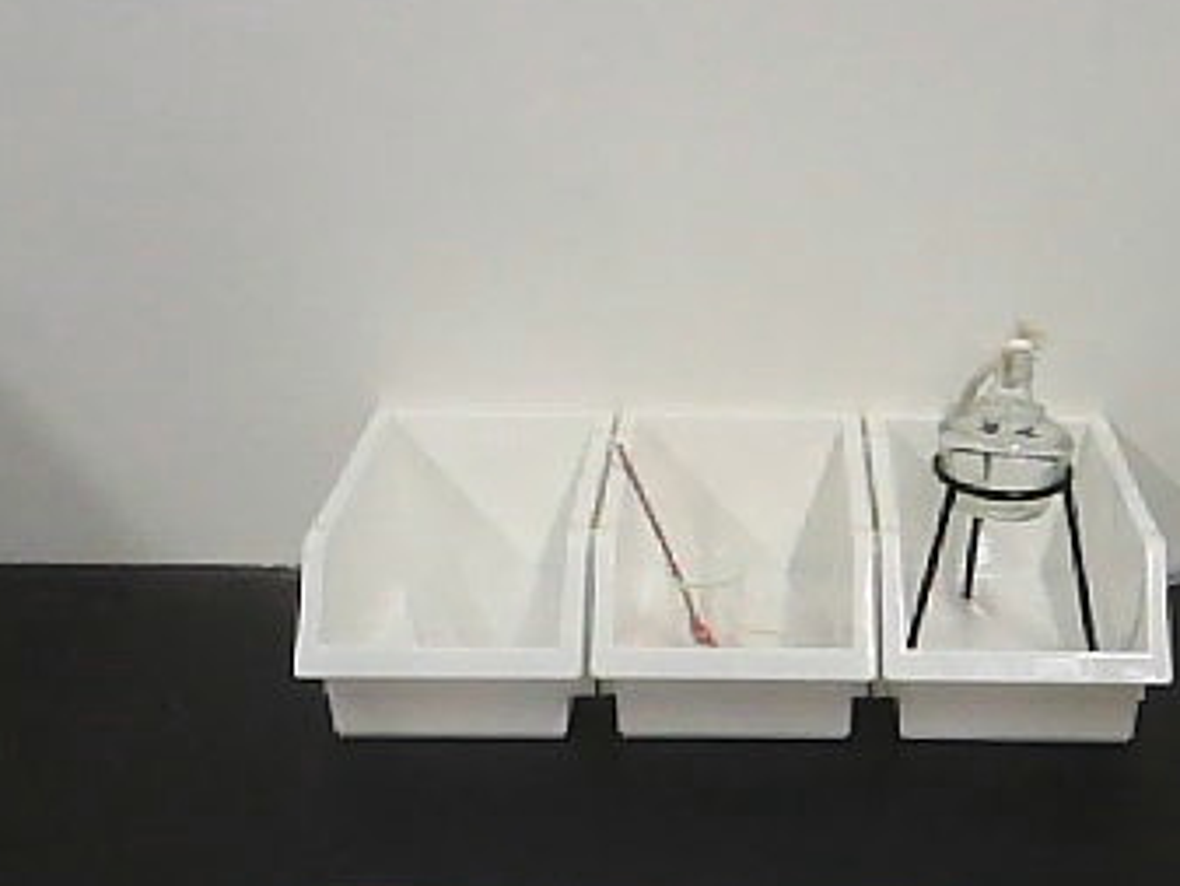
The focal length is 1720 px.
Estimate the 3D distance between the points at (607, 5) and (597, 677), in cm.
39.2
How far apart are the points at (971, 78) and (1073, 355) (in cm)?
18.5
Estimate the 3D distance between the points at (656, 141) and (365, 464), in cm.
27.0
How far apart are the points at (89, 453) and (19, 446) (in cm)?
4.7
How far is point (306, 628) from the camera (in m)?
0.927
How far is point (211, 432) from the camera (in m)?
1.115
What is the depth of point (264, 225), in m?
1.058
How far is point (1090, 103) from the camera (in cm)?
101.9
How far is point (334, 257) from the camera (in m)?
1.063
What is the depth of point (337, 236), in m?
1.056
